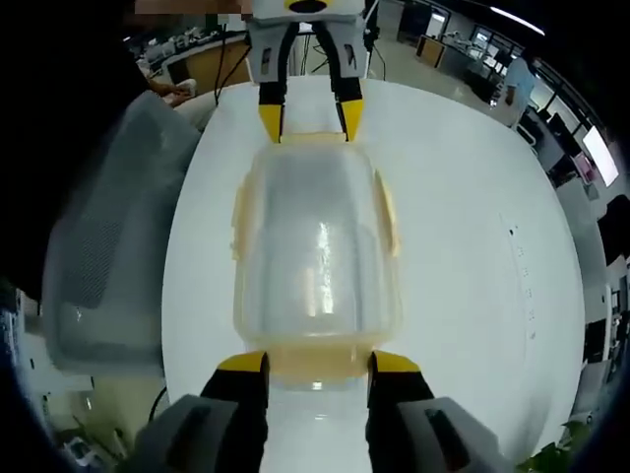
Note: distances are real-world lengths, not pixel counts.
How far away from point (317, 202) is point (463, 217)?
0.250m

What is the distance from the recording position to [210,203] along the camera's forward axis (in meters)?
0.264

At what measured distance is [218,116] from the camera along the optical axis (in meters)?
0.341

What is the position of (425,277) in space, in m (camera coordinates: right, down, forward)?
(0.139, 0.032, 0.237)

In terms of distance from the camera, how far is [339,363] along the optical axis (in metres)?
0.108

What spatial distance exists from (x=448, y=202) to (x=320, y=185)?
0.225m

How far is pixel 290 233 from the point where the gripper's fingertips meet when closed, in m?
0.102

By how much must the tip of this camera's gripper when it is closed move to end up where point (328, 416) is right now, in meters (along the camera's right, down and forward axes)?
(0.002, 0.129, 0.052)

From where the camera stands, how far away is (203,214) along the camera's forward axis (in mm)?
258

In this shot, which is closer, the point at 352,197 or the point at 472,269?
the point at 352,197

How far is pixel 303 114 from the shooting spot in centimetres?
33.6

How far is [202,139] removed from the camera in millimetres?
314

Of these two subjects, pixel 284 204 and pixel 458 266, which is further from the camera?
pixel 458 266

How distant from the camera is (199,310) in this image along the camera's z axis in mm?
215

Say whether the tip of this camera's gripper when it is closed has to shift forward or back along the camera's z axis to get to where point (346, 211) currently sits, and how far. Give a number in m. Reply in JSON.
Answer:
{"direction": "forward", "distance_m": 0.065}

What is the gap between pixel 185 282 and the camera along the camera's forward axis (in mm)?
225

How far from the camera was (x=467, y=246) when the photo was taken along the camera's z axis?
0.836ft

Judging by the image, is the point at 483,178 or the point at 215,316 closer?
the point at 215,316

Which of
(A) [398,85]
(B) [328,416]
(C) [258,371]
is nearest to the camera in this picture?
(C) [258,371]

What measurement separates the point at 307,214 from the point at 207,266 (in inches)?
5.71

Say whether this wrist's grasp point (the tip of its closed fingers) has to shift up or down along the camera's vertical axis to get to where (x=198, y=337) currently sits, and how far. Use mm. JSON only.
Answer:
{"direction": "down", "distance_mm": 46}

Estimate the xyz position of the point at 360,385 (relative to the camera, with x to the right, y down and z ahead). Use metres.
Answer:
(0.049, 0.149, 0.194)

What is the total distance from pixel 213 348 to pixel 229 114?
434 mm

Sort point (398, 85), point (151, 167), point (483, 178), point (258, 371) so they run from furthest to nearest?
1. point (398, 85)
2. point (483, 178)
3. point (151, 167)
4. point (258, 371)

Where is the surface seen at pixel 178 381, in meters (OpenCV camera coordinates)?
(-0.175, 0.164, 0.181)

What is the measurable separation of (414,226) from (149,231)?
15.55 inches

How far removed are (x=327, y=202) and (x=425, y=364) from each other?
221 millimetres
